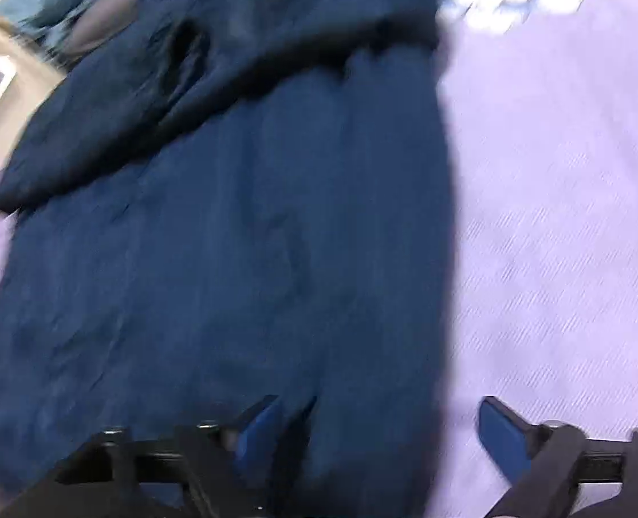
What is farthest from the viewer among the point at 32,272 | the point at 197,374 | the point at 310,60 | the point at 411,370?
the point at 32,272

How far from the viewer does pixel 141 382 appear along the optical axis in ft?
0.755

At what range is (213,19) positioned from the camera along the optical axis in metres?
0.363

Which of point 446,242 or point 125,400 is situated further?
point 125,400

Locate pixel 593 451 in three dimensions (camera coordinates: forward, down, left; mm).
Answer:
(67, 39, -55)

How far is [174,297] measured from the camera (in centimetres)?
23.4

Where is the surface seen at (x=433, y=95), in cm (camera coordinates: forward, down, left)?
(22.5, -9.4, -6.3)

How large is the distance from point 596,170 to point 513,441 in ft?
0.486

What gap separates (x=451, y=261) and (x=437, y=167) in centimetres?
5.0

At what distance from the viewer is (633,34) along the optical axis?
0.584 feet

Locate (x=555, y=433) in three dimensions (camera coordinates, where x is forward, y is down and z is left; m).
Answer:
(0.076, 0.037, -0.050)

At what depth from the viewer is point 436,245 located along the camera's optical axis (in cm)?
18.7

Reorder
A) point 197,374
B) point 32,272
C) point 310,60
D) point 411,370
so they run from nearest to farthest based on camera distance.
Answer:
1. point 411,370
2. point 197,374
3. point 310,60
4. point 32,272

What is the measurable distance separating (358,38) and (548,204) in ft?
0.539

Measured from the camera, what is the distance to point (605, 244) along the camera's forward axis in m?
0.156

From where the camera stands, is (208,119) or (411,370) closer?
(411,370)

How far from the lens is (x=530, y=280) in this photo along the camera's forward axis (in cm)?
16.9

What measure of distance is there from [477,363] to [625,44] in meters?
0.208

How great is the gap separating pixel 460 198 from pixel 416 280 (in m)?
0.052

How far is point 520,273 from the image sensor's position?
0.565 ft

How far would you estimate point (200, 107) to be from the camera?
320 millimetres

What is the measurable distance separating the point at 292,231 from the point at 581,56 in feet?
0.640
